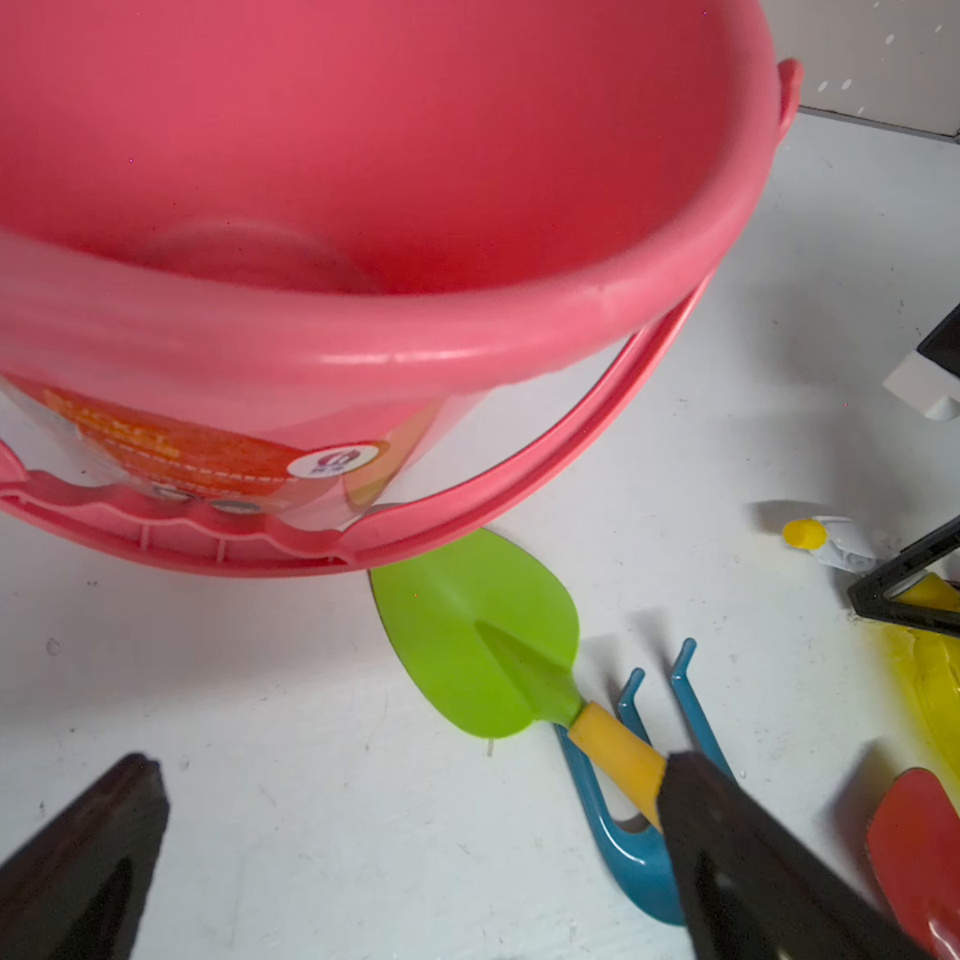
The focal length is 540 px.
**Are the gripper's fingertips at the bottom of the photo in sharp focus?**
No, they're blurry

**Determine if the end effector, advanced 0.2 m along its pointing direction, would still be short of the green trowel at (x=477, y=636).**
No.

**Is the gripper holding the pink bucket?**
No, it isn't

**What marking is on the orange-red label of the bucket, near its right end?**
A white oval logo

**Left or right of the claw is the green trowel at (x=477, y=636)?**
right

